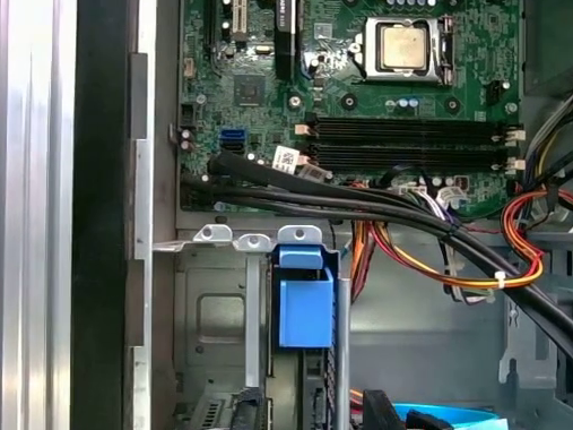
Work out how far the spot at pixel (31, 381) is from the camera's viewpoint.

About 12.7 inches from the camera.

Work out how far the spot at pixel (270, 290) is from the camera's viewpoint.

About 7.1 inches from the camera.

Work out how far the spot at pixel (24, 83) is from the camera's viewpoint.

About 13.0 inches from the camera.

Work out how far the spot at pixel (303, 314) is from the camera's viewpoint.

About 6.9 inches from the camera.

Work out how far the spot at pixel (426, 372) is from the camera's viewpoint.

About 13.0 inches from the camera.

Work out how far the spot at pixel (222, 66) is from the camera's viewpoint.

About 12.5 inches from the camera.

